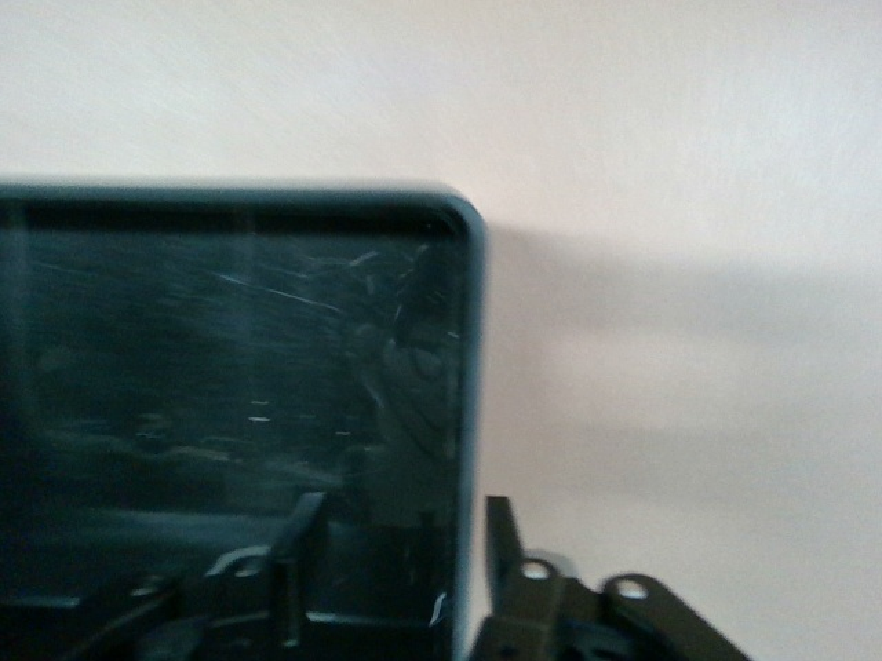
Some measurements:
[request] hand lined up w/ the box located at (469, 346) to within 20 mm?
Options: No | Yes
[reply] No
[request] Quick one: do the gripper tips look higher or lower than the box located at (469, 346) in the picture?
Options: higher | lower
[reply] lower
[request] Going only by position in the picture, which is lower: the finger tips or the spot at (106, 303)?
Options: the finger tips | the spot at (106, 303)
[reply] the finger tips
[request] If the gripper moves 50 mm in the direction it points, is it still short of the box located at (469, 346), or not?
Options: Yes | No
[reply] Yes
